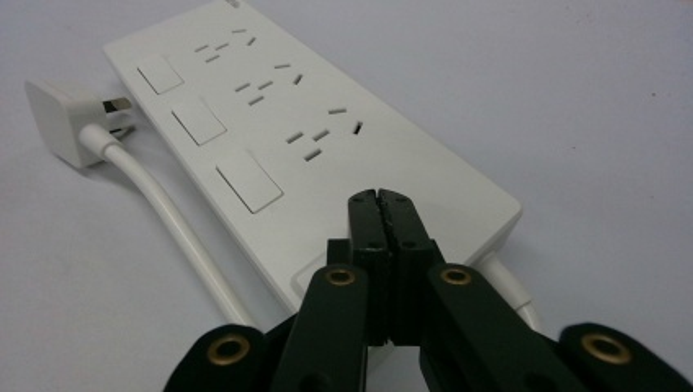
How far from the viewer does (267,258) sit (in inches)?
4.64

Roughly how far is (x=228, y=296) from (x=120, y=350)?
1.81 inches

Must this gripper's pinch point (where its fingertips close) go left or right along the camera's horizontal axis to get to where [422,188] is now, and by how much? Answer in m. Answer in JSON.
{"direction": "right", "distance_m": 0.019}

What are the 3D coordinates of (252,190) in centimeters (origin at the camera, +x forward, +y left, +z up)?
(13.4, 3.5, 0.2)

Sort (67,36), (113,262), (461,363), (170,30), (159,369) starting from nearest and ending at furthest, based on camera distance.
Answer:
(461,363)
(159,369)
(113,262)
(170,30)
(67,36)

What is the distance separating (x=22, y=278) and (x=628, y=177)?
265mm

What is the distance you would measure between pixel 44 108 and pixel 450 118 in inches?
7.61

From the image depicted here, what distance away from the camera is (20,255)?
5.89 inches

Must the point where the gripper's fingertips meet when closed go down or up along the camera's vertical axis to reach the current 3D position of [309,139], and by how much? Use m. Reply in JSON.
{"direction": "up", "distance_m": 0.030}

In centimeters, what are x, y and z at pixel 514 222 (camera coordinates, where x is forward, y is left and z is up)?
(12.6, -6.0, -1.0)

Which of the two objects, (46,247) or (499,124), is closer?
(46,247)

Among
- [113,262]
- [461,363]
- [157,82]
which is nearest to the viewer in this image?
[461,363]

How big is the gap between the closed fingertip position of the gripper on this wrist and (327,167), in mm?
35

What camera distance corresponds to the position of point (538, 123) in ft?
0.600

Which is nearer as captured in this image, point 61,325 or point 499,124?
point 61,325

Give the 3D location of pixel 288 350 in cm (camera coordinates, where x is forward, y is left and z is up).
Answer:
(5.3, 0.9, -2.3)

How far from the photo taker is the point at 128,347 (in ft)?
0.417

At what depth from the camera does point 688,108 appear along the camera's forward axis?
18.3cm

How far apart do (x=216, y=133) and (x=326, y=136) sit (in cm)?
4.7

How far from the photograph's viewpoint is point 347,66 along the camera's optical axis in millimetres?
215

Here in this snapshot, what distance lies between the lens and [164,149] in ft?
0.596

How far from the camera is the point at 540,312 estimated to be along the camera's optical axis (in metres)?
0.130

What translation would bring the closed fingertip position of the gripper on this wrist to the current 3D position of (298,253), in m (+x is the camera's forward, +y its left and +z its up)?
(0.006, 0.025, -0.013)

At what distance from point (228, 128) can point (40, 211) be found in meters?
0.097

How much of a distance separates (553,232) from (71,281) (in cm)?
19.8

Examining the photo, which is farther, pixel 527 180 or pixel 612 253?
pixel 527 180

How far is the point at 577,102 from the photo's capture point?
0.623 feet
